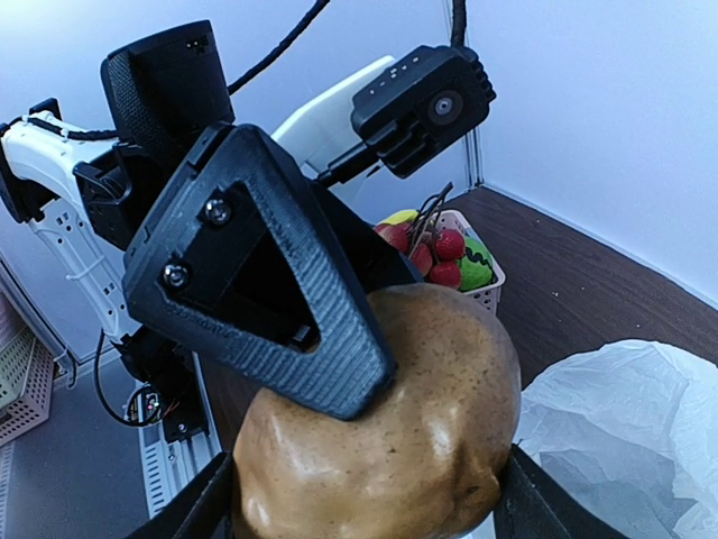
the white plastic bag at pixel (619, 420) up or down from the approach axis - down
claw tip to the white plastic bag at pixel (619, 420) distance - 22.7 cm
